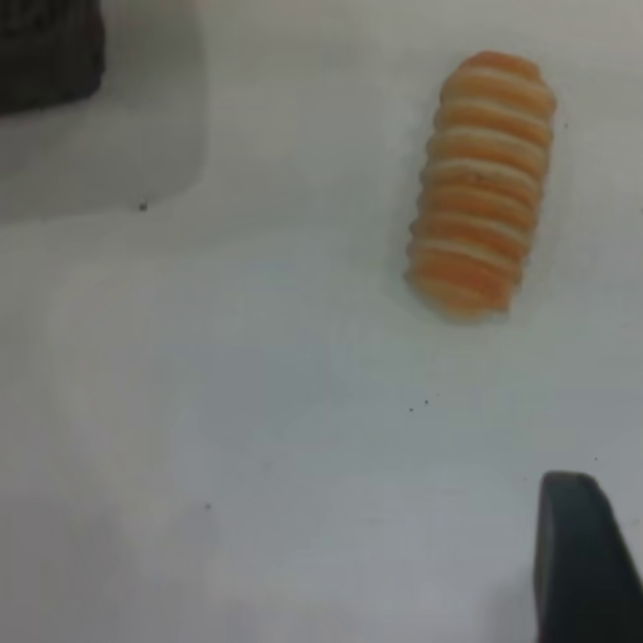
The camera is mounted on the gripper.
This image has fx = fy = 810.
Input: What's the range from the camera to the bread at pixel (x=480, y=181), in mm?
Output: Roughly 408 mm from the viewpoint.
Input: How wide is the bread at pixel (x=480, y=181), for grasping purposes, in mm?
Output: 63 mm, roughly.
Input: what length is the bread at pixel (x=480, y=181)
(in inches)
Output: Looks like 5.7 in.
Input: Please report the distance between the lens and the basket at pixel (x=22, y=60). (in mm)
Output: Maybe 454 mm.
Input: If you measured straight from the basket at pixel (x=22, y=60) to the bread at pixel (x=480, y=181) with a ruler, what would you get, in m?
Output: Roughly 0.262 m.
